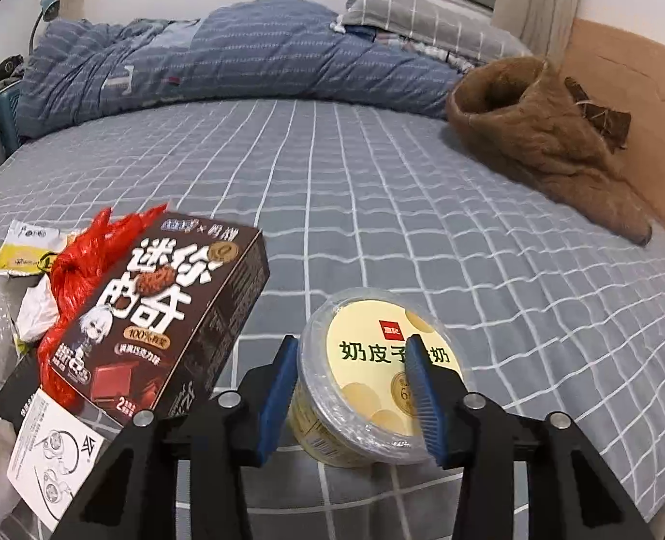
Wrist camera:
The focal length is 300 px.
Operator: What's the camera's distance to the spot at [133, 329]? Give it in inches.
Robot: Close to 5.2in.
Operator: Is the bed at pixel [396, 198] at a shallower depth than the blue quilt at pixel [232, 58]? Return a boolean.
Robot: true
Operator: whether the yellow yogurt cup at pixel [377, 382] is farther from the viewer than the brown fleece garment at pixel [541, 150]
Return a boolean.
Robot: false
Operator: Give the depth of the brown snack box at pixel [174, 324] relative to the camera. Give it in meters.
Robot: Looks like 0.138m.
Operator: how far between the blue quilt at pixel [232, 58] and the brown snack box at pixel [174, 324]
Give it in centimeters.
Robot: About 71.8cm, straight-line.
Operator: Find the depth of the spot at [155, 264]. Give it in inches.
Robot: Looks like 6.6in.
